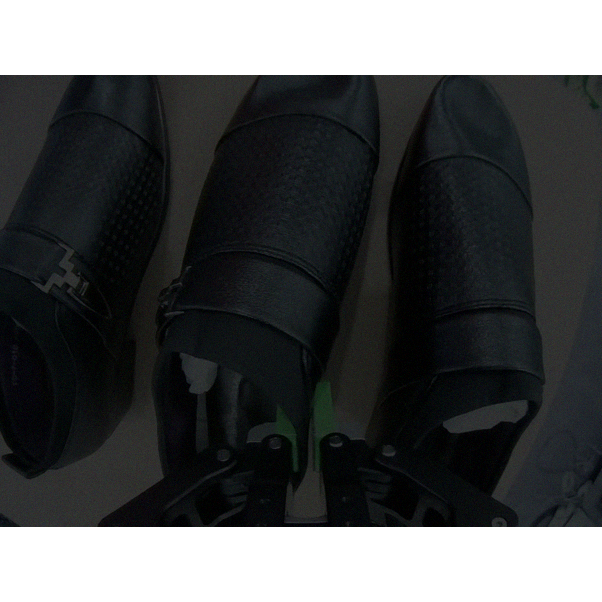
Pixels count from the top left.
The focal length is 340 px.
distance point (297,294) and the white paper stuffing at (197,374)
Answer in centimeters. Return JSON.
{"result_cm": 4.9}
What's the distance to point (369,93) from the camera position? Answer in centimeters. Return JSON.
{"result_cm": 14.7}
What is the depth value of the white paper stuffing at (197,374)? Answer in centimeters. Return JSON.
{"result_cm": 12.4}
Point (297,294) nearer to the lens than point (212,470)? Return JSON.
{"result": false}
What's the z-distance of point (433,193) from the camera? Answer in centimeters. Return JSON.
{"result_cm": 14.4}
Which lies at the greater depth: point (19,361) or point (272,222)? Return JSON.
{"result": "point (19,361)"}
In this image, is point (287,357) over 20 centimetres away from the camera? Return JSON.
{"result": false}
